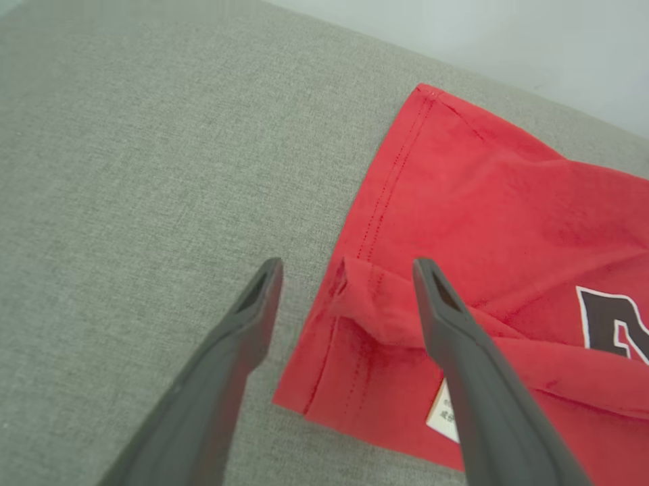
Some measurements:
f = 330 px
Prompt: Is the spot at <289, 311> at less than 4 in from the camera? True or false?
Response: False

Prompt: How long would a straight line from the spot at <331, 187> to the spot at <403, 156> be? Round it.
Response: 2 in

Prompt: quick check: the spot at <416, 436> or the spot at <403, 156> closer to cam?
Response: The spot at <416, 436>

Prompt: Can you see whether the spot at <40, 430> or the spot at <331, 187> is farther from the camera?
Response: The spot at <331, 187>

